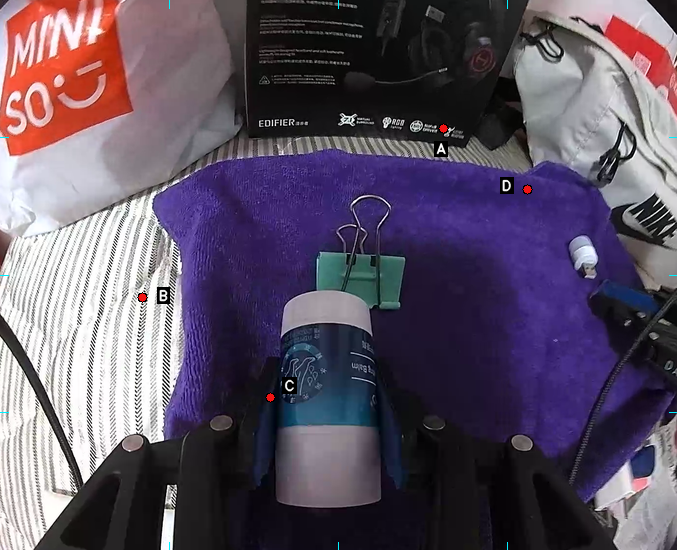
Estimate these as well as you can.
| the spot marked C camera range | 8.8 centimeters |
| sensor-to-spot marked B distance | 13.9 centimeters |
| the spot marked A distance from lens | 24.4 centimeters |
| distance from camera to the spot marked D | 19.5 centimeters |
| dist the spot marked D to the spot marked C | 22.7 centimeters |
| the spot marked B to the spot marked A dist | 27.4 centimeters |
